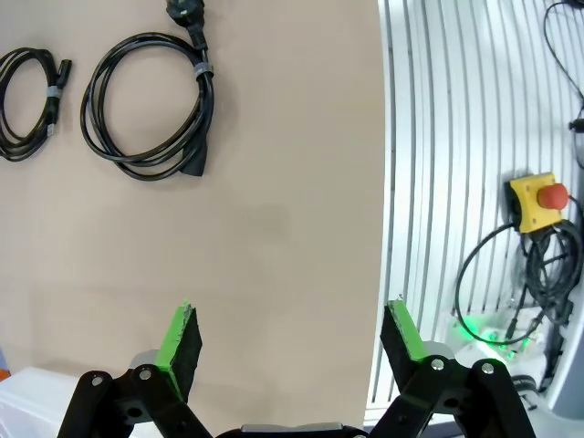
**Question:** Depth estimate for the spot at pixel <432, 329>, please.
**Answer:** Roughly 50.2 cm.

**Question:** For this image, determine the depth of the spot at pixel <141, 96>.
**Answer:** Roughly 30.6 cm.

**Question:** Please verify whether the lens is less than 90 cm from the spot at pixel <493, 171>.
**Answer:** Yes.

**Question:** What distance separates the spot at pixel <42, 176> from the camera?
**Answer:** Roughly 32.6 cm.

